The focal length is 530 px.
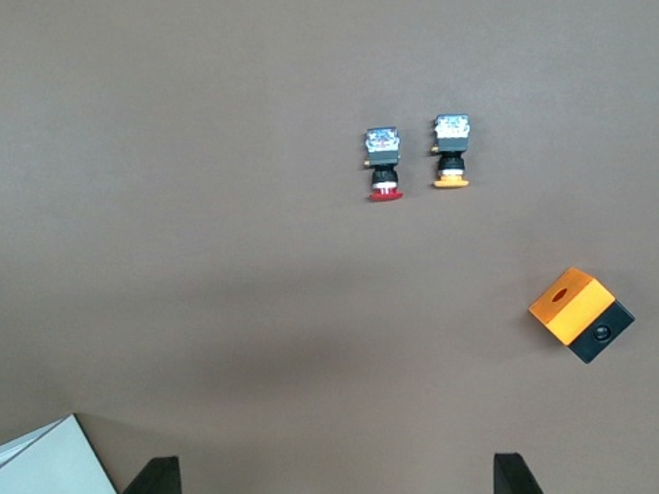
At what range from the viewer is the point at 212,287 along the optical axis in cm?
65.4

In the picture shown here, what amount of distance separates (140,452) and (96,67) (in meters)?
0.473

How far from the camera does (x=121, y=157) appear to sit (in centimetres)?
64.4

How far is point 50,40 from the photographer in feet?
2.081

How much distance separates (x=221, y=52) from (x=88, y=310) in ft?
1.148

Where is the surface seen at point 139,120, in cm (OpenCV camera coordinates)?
(-21.8, -14.6, 63.6)

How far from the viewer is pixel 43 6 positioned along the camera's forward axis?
2.066ft

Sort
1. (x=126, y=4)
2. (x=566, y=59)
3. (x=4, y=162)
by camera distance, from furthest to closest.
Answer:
(x=4, y=162) → (x=126, y=4) → (x=566, y=59)

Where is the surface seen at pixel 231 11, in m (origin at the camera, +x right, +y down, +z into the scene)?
(-0.107, -0.260, 0.608)

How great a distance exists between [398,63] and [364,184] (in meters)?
0.139

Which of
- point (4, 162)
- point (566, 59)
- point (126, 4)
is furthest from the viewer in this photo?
point (4, 162)

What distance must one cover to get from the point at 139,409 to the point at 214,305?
0.173 meters

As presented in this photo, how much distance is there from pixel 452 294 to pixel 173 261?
1.104ft

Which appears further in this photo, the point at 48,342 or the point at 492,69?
the point at 48,342

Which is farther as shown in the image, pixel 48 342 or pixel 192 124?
pixel 48 342

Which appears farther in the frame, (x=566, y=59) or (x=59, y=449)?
(x=59, y=449)

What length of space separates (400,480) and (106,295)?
0.435 metres

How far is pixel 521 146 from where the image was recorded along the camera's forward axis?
1.943 ft

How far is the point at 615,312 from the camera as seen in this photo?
53.4 cm

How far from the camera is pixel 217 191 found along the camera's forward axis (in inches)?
25.09

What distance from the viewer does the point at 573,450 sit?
634 mm

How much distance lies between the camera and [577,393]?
623 millimetres

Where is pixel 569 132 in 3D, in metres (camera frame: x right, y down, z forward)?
(0.270, -0.130, 0.584)
